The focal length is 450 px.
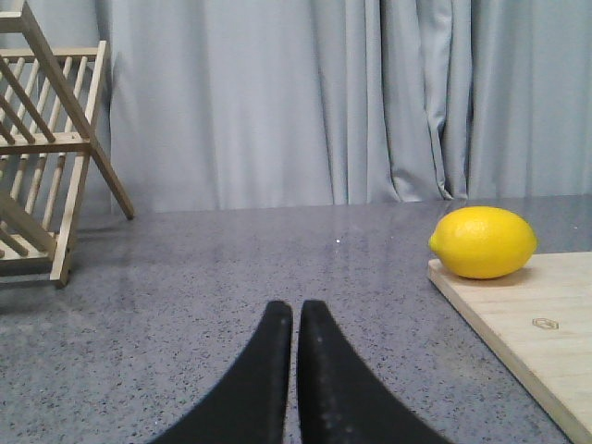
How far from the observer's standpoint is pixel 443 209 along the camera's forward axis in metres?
0.727

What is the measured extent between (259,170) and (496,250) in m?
0.469

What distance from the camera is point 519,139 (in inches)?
31.40

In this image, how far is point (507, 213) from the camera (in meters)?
0.398

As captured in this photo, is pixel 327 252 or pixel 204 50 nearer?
pixel 327 252

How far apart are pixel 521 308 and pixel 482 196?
47.7 centimetres

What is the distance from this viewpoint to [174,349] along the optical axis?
1.124ft

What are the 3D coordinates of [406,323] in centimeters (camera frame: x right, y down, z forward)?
(8.9, 9.7, 36.8)

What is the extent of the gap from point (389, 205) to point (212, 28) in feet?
1.329

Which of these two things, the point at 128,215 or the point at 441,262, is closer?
the point at 441,262

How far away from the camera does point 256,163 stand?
0.774m

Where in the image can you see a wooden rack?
(46, 177)

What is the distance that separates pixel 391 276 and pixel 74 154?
425 mm

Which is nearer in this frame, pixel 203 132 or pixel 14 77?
pixel 14 77

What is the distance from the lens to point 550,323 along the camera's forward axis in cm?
32.6

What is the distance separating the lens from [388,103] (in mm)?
757

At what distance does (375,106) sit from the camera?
73.3 centimetres

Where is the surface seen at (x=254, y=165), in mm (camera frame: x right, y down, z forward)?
(-71, -65, 776)
